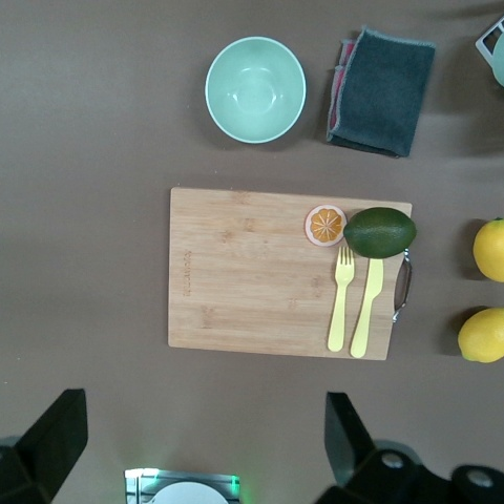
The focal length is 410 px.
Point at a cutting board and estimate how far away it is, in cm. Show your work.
Position in the image: (281, 271)
Edges: (281, 354), (291, 195)
Size in pixels = sqrt((291 - 281)^2 + (354 - 195)^2) = 159 px
True size: about 23.7 cm
Distance from the camera = focal length * true size / size in pixels = 410 * 23.7 / 159 = 61.1 cm
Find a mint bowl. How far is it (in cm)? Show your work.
Position in the image: (255, 89)
Edges: (255, 37), (255, 143)
Size in pixels = 143 - 37 = 106 px
True size: about 12.1 cm
Distance from the camera = focal length * true size / size in pixels = 410 * 12.1 / 106 = 46.8 cm
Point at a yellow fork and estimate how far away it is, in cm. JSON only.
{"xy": [342, 299], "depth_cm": 57.9}
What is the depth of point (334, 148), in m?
0.546
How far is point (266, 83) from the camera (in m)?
0.512
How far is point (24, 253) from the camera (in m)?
0.596
